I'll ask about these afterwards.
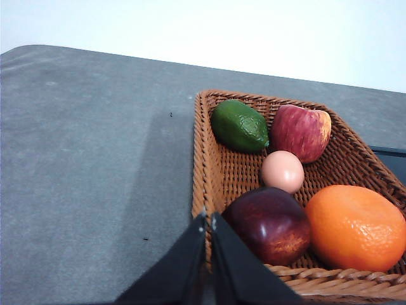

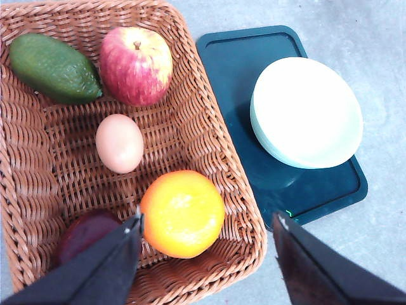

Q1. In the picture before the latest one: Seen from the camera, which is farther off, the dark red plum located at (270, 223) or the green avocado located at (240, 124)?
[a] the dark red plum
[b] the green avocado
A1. [b] the green avocado

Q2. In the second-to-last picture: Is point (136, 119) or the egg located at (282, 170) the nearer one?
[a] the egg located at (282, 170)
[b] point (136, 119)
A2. [a] the egg located at (282, 170)

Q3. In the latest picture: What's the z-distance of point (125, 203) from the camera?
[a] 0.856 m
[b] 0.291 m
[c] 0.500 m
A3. [b] 0.291 m

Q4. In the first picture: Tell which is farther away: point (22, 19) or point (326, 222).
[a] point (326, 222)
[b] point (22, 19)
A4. [b] point (22, 19)

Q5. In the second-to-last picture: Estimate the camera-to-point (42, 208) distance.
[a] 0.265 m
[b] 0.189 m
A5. [a] 0.265 m

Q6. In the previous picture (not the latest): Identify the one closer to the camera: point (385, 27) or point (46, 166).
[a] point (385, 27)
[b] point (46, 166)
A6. [b] point (46, 166)

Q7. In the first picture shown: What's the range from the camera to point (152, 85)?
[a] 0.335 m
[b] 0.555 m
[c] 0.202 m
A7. [b] 0.555 m

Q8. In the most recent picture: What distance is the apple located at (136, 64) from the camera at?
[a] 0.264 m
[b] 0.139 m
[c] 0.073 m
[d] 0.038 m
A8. [a] 0.264 m

